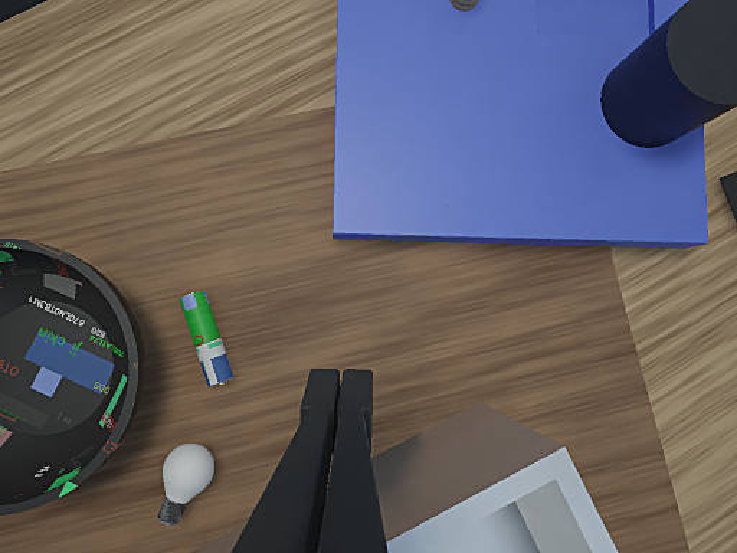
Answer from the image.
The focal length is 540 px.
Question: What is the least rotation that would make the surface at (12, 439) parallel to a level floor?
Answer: 36°

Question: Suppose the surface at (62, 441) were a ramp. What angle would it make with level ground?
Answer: 36°

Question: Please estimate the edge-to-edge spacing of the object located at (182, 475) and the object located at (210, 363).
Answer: 0.030m

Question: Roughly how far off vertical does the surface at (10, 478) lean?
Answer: 30°

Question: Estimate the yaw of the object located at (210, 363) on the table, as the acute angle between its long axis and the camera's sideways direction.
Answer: 70°

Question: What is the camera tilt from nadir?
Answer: 6°

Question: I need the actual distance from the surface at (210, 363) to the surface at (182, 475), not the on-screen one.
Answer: 0.056m

